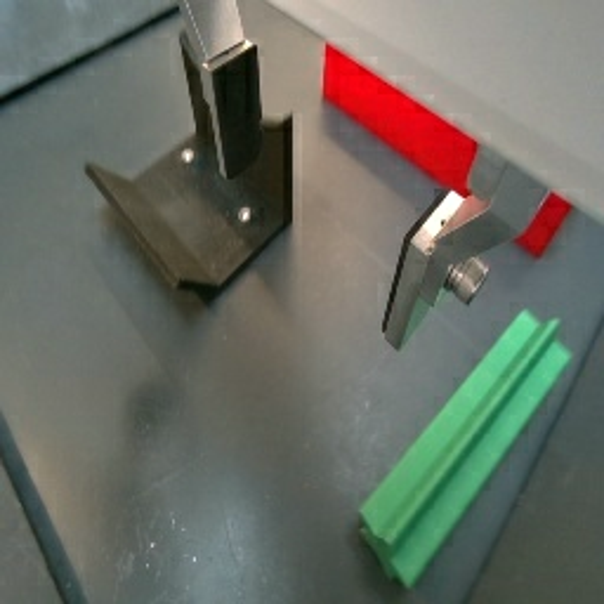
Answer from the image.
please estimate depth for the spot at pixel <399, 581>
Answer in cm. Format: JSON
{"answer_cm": 19}

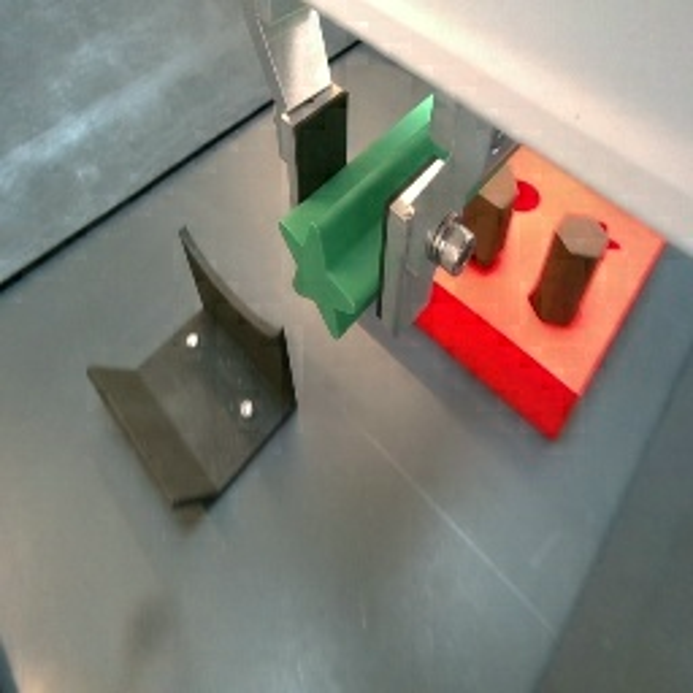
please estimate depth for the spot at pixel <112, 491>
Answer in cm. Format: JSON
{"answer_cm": 31}

